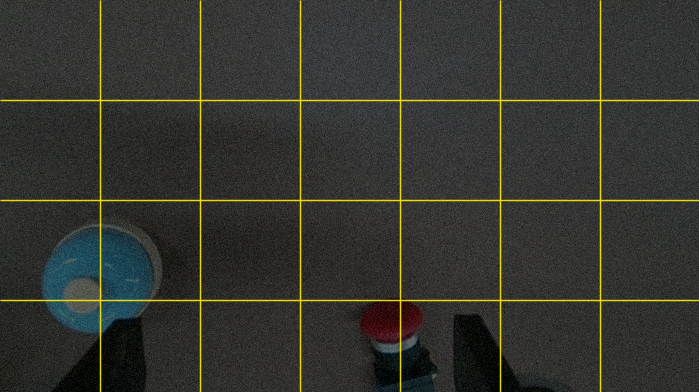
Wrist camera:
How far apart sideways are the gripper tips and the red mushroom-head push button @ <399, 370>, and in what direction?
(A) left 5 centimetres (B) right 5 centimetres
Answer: (B)
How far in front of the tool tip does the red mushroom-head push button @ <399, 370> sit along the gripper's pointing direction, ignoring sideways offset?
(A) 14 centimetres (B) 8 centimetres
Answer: (A)
